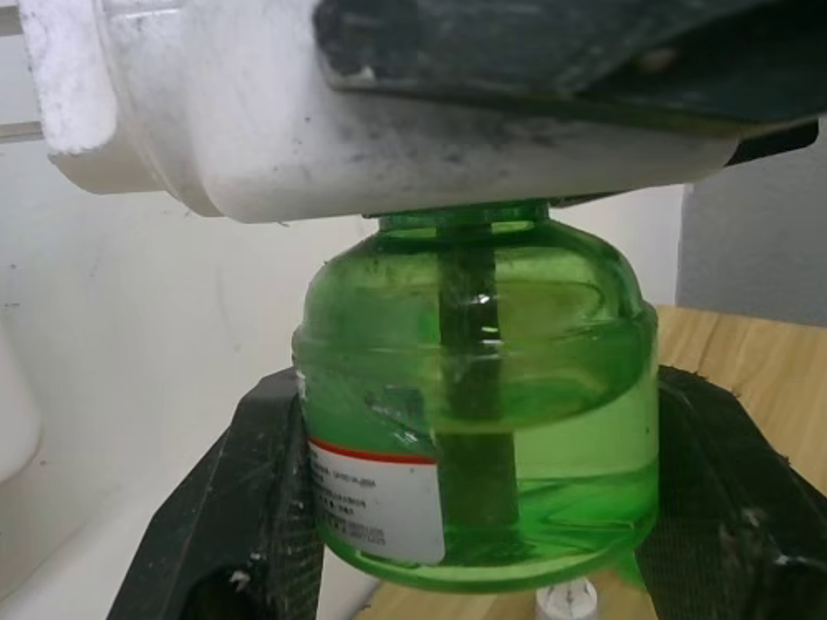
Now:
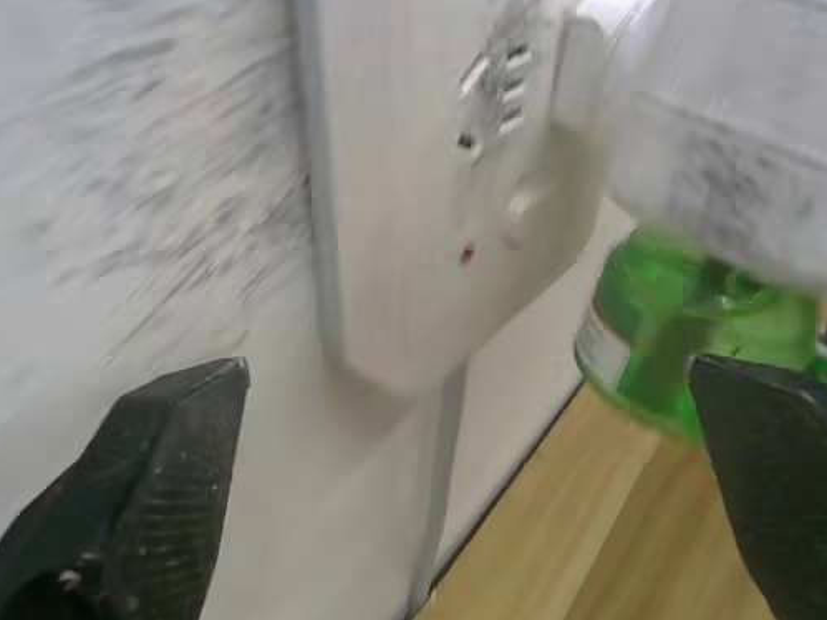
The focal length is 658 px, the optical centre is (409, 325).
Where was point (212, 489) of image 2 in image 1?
on the gripper
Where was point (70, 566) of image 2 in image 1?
on the gripper
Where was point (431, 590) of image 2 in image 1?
out of view
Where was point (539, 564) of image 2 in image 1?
out of view
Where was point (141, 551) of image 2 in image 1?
on the gripper
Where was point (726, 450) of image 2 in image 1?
on the gripper
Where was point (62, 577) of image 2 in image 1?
on the gripper
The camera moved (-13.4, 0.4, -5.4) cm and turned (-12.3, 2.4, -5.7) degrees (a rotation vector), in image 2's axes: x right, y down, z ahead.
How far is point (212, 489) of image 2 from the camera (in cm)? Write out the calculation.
Match in image 1: it moves with the camera, so can't triangulate
Depth ≈ 8.2 cm
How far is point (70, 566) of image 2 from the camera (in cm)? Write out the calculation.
Match in image 1: it moves with the camera, so can't triangulate
Depth ≈ 5.7 cm
